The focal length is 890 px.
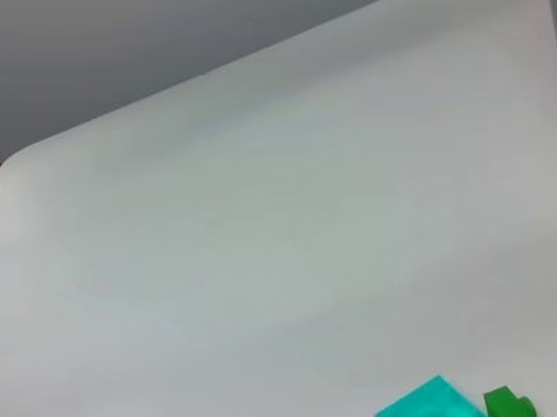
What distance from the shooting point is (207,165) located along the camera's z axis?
57.6 centimetres

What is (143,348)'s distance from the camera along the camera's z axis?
0.44 metres

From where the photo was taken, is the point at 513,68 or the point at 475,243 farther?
the point at 513,68

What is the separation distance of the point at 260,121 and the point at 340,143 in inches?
3.02

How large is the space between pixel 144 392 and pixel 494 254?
176mm

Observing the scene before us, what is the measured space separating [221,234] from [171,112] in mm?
181

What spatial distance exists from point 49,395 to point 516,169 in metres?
0.26

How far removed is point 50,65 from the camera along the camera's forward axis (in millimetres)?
770

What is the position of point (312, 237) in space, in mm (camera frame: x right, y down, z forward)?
(18, 15, 477)

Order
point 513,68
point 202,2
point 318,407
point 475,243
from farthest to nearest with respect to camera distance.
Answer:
point 202,2 → point 513,68 → point 475,243 → point 318,407

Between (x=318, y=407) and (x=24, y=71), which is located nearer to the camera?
(x=318, y=407)

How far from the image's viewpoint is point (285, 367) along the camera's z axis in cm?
40.1

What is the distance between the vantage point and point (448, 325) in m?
0.39

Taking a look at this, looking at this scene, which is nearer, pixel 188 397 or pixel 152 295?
pixel 188 397

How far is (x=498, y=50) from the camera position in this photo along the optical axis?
576mm

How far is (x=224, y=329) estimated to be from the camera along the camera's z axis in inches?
17.18

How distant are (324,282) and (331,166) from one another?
0.10 m

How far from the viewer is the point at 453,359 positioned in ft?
1.24

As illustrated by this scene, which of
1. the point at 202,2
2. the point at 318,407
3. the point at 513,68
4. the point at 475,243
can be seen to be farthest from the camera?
the point at 202,2

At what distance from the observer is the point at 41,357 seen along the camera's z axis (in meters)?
0.46

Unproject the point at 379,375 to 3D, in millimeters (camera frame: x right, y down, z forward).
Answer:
(43, 71, 381)

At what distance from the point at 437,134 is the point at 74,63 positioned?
1.233 ft

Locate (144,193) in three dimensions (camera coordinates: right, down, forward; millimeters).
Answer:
(-87, -10, 573)
